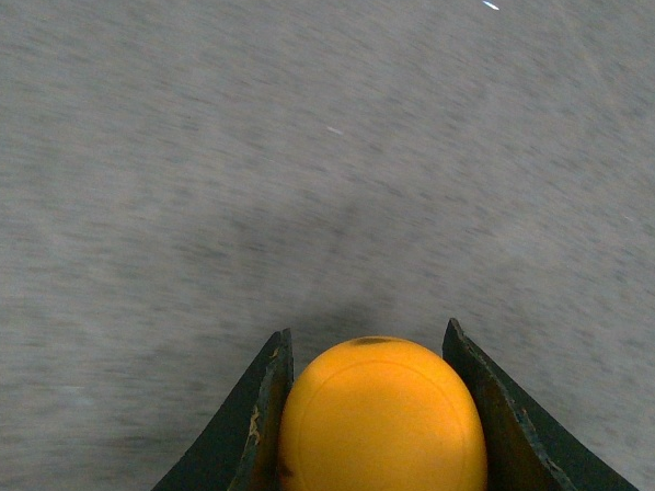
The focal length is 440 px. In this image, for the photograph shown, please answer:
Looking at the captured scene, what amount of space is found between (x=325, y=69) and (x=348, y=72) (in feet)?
0.04

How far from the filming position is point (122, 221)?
16.7 centimetres

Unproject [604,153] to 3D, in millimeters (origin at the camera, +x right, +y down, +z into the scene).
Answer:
(137, -45, 218)

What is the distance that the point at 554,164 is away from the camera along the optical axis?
210 millimetres

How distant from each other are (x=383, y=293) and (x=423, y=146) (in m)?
0.07

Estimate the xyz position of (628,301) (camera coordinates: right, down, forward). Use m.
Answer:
(0.127, 0.024, 0.185)

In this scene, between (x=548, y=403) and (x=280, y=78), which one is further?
(x=280, y=78)

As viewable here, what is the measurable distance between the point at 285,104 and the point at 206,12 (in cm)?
6.6

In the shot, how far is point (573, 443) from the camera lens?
0.219 feet

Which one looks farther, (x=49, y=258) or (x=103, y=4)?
(x=103, y=4)

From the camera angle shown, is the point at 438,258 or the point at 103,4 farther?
the point at 103,4

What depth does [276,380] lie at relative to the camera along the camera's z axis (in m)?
0.08

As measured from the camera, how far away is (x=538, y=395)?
16.3cm

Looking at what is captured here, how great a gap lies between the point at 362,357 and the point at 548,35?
0.814 ft

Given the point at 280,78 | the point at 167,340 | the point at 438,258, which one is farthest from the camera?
the point at 280,78

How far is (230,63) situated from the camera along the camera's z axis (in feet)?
0.68

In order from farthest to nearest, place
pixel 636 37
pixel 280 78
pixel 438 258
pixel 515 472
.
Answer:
1. pixel 636 37
2. pixel 280 78
3. pixel 438 258
4. pixel 515 472

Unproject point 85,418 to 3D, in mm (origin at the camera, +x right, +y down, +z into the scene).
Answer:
(-78, 56, 139)

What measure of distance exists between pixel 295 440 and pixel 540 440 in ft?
0.13

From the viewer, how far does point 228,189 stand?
0.18 metres

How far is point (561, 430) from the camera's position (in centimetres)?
6.9

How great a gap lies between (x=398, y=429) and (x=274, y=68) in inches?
7.17

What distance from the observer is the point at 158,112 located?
0.19 metres
